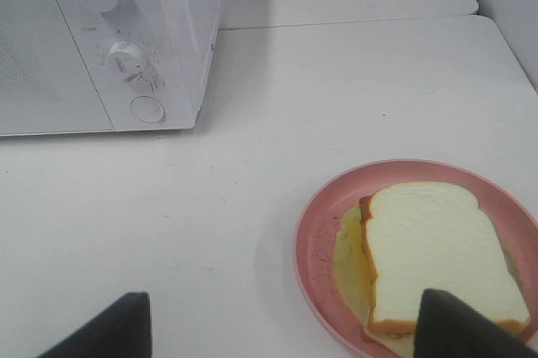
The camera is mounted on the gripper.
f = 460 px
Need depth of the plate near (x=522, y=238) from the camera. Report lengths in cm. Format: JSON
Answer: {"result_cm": 39.6}
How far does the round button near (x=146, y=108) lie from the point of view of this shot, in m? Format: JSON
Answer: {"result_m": 0.503}
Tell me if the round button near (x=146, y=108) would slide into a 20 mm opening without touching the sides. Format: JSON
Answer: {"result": false}
